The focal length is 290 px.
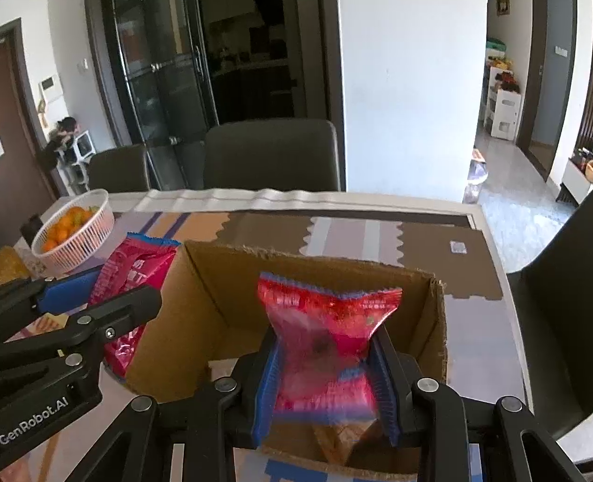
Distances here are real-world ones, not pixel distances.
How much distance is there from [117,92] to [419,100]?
71.57 inches

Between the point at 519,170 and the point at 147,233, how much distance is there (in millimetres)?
2828

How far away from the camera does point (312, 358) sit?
100 millimetres

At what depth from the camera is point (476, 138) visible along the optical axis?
101.59 inches

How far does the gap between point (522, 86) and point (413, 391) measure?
11.703 ft

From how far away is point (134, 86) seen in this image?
57.50 inches

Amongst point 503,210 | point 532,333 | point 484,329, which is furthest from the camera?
point 503,210

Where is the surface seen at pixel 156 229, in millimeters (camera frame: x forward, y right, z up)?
(571, -302, 26)

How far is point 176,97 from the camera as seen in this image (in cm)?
146.6

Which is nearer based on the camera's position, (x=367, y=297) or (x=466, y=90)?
(x=367, y=297)

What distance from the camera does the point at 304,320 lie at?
0.334 ft

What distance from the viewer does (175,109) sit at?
4.999 ft

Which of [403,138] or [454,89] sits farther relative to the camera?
[403,138]

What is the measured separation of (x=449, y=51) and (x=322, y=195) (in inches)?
35.01

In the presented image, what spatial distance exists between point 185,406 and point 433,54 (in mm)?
1256

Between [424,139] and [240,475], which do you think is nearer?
[240,475]

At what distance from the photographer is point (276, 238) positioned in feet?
1.61

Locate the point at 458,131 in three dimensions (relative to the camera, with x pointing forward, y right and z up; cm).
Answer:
(104.8, 69.0, 49.0)

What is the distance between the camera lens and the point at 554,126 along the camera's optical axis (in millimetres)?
1870

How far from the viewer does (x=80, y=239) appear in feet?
1.64

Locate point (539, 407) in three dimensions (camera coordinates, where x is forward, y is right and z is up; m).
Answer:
(0.350, 0.479, -0.335)

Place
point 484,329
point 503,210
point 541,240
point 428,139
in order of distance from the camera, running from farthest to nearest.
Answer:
point 503,210 → point 541,240 → point 428,139 → point 484,329

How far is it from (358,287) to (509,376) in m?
0.23
